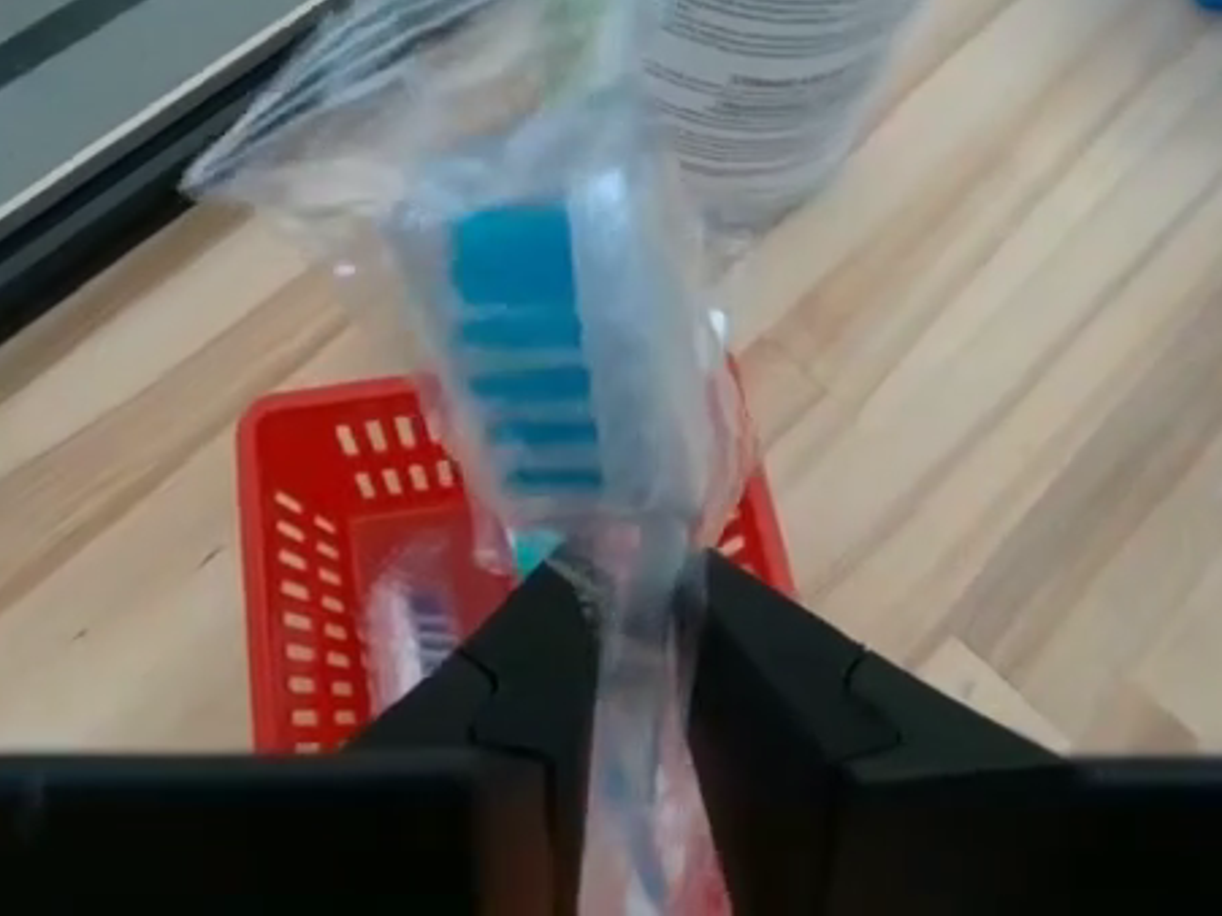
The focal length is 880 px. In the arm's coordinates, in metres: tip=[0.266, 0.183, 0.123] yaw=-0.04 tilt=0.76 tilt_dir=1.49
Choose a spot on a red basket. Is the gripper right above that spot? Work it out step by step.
Red basket: at (348, 478)
Going straight down, the gripper lands at: (580, 708)
Offset right in the image ≈ -0.060 m
Offset up in the image ≈ 0.052 m
Image right, in the arm's axes = (cos(yaw), sin(yaw)) = (cos(-0.04), sin(-0.04)) = (0.999, -0.040)
Image up, in the arm's axes = (-sin(yaw), cos(yaw)) = (0.040, 0.999)
Move = offset right × image right + offset up × image up = -0.060 × (0.999, -0.040) + 0.052 × (0.040, 0.999) = (-0.058, 0.054) m
New position = tip + move = (0.266, 0.183) + (-0.058, 0.054) = (0.208, 0.237) m
Length of the move = √((-0.058)² + 0.054²) = 0.079 m
Lined up (within 0.02 m)? 0.079 ≥ 0.02, so no
